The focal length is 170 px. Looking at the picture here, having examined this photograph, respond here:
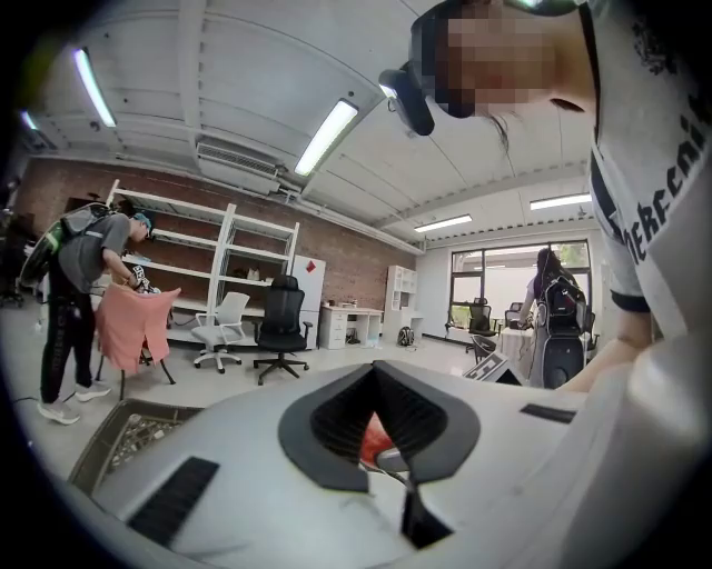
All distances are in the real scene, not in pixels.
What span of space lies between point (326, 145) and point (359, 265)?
247.5cm

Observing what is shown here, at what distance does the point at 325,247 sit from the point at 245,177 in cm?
177.7

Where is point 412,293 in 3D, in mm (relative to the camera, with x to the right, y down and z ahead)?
(1272, 368, 4308)

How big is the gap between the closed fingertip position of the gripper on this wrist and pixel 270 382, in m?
1.759

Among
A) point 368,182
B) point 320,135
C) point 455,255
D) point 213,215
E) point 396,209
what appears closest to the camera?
point 320,135

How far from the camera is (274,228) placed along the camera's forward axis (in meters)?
2.044

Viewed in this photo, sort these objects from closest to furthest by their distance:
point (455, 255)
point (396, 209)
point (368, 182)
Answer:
1. point (368, 182)
2. point (396, 209)
3. point (455, 255)

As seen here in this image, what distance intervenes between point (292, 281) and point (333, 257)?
1.410 m

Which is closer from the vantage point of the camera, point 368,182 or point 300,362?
point 300,362

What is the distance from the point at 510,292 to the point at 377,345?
2983 millimetres

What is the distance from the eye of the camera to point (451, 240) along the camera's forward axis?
154.27 inches

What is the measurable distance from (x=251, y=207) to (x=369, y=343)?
315.4 cm

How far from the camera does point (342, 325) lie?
2694mm

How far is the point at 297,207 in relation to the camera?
2605 millimetres

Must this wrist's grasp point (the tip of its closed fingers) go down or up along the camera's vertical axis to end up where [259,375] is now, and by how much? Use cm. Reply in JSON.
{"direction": "down", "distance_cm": 82.9}

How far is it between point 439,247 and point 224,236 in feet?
14.562

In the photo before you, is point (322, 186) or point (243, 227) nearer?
point (243, 227)

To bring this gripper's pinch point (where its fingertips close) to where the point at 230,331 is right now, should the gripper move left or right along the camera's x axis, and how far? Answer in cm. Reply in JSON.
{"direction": "left", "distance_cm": 138.2}

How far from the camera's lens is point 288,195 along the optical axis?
2.323 metres

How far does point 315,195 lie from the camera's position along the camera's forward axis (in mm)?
2905

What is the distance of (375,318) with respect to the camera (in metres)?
3.161

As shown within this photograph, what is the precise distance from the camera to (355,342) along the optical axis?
3.030 metres

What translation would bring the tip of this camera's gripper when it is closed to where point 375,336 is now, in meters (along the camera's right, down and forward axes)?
(0.213, 1.030, 3.005)

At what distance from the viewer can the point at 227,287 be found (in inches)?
78.62

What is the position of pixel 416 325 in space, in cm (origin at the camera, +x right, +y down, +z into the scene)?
(130.1, 111.8, 395.7)

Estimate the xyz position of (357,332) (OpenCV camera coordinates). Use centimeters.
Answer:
(-12.3, 102.7, 315.0)

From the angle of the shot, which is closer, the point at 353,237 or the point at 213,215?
the point at 213,215
